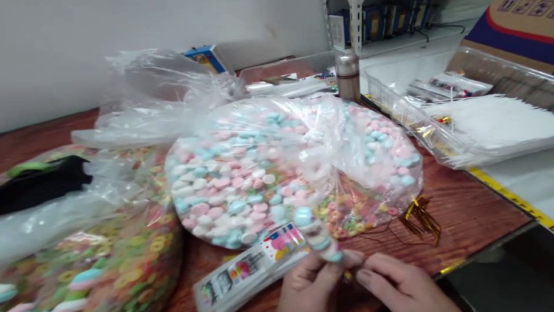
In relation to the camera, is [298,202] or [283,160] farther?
[283,160]

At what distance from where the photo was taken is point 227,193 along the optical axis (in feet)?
1.277

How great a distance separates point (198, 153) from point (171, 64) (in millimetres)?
329

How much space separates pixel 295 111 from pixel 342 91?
178 millimetres

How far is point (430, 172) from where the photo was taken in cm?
32.2

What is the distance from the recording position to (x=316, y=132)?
1.313 feet

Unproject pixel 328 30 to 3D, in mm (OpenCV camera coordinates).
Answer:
(254, -864, 838)

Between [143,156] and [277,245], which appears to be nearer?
[277,245]

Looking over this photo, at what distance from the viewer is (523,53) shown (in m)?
0.253

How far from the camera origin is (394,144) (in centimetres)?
34.7

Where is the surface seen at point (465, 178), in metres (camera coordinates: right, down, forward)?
(0.369, 0.063, 0.290)

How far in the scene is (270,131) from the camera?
1.386ft

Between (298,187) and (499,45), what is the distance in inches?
26.16

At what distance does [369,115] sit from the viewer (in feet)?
1.398

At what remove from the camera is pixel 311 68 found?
0.799 metres

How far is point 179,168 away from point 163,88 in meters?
0.385

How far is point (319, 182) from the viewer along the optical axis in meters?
0.357

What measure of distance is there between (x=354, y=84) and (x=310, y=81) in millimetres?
188

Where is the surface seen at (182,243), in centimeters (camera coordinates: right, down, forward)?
(-15.7, 20.2, 40.8)

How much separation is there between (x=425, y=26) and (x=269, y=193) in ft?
4.340

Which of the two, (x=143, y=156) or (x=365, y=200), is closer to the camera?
(x=365, y=200)
